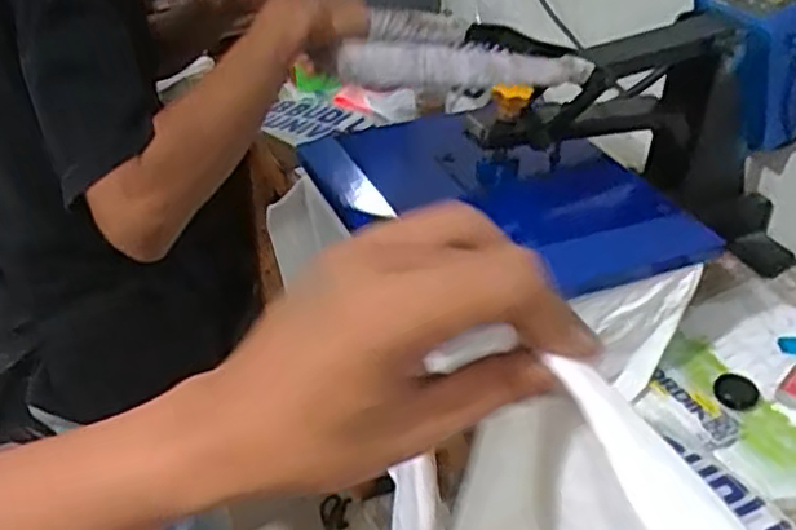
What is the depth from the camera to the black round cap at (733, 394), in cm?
96.7
